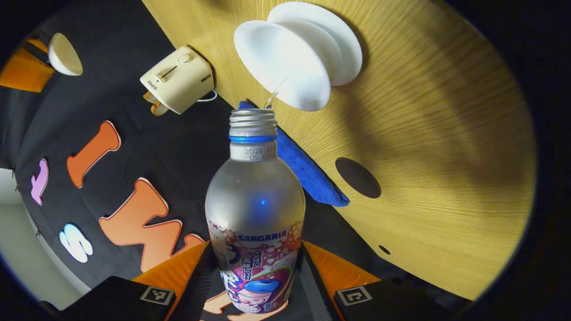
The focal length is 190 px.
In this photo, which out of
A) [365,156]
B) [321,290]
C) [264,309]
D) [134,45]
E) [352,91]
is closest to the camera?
[321,290]

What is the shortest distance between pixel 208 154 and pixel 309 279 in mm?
513

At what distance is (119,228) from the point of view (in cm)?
39.5

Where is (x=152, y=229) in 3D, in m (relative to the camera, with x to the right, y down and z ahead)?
(-0.394, 0.238, 0.426)

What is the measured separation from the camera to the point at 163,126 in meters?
0.506

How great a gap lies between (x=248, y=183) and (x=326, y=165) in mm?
271

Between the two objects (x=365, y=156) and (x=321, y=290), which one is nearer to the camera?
(x=321, y=290)

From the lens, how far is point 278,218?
0.305ft

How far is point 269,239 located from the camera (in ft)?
0.301

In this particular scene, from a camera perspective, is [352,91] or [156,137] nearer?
[352,91]

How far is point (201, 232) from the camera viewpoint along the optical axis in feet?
1.508

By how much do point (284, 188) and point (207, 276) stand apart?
3.30 inches

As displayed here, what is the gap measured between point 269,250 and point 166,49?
0.690 meters

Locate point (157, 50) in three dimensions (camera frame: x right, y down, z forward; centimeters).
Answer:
(-39.3, -42.7, 40.6)

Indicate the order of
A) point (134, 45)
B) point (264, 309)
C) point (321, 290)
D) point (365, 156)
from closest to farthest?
1. point (321, 290)
2. point (264, 309)
3. point (365, 156)
4. point (134, 45)

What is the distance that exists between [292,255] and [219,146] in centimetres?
49.8

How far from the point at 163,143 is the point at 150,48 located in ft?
1.282

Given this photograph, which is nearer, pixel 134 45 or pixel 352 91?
pixel 352 91

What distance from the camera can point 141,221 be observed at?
422 millimetres

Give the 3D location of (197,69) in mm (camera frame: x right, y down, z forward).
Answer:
(-195, -248, 359)

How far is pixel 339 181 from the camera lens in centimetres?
35.0

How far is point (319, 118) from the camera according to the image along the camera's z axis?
0.238 metres

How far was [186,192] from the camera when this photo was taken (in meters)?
0.482
